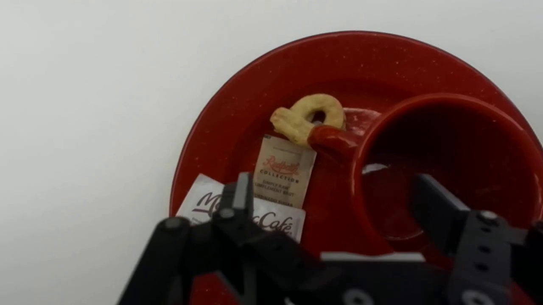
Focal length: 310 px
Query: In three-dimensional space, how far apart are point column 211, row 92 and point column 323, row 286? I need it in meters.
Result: It's about 0.205 m.
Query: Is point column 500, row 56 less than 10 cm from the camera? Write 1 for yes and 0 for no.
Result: 0
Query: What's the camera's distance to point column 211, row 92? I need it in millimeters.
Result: 252 mm from the camera.
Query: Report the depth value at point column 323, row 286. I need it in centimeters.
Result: The depth is 7.5 cm.
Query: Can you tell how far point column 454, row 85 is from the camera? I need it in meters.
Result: It's roughly 0.212 m from the lens.
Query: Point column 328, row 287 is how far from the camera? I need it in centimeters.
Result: Roughly 7.5 cm.
